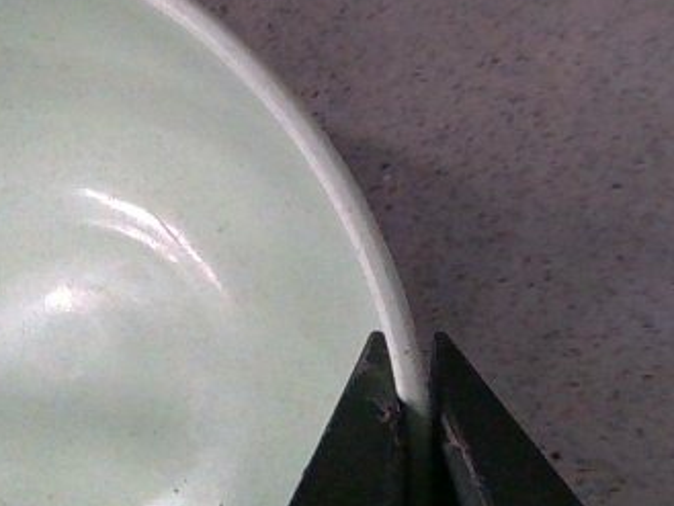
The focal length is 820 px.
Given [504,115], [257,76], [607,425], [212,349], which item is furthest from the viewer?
[504,115]

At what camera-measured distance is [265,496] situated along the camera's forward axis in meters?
0.140

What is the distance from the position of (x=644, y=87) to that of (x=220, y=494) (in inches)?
8.68

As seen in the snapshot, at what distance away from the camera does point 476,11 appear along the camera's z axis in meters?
0.308

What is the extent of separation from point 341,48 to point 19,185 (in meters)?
0.183

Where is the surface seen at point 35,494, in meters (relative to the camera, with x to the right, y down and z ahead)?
(-0.055, 0.044, 0.152)

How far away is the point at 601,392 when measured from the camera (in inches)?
10.04

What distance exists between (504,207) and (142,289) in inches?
6.36

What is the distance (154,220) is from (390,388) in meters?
0.069

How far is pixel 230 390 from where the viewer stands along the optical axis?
0.471ft

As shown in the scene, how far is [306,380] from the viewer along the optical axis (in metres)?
0.133

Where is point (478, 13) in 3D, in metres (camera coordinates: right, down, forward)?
(0.054, -0.092, 0.308)

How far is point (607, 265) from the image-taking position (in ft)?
0.882

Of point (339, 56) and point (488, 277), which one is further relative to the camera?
point (339, 56)

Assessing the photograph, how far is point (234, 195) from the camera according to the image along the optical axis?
0.432 feet

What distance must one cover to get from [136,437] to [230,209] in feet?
0.153

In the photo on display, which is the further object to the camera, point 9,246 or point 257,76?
point 9,246

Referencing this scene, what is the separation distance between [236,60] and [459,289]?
191 millimetres

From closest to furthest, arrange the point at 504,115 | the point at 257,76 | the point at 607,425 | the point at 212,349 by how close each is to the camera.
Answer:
the point at 257,76 < the point at 212,349 < the point at 607,425 < the point at 504,115

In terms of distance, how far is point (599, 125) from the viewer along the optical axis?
0.287 meters

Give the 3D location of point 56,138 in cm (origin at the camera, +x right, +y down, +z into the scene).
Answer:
(-4.9, -2.0, 13.9)

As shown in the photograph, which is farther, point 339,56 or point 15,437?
point 339,56

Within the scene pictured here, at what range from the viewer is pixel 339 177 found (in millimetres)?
90
